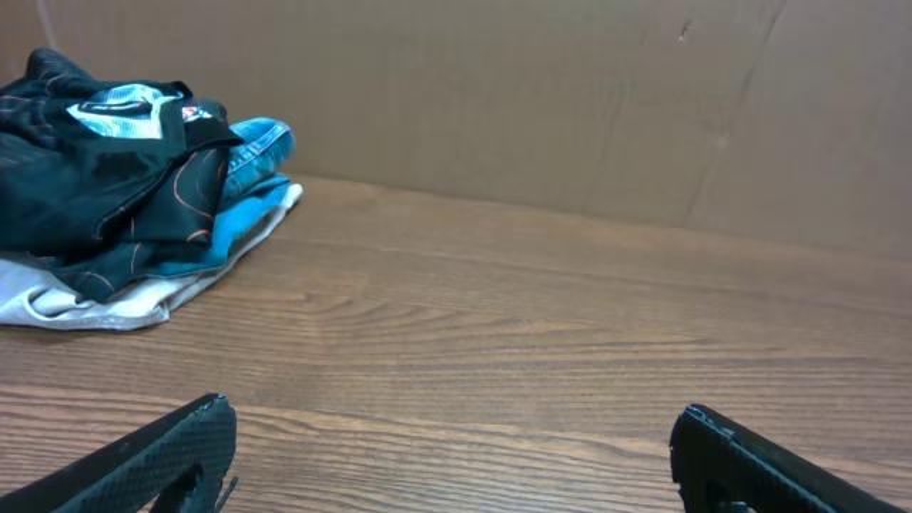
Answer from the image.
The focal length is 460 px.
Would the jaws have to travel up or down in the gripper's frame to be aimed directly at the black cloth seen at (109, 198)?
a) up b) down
b) down

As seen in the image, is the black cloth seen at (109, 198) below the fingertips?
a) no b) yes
a) no

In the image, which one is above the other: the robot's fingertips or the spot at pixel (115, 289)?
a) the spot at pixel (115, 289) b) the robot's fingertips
a) the spot at pixel (115, 289)

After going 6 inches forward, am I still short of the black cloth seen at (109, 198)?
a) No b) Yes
b) Yes

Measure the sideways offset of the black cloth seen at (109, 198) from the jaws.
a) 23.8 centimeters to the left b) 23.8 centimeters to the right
a) 23.8 centimeters to the left

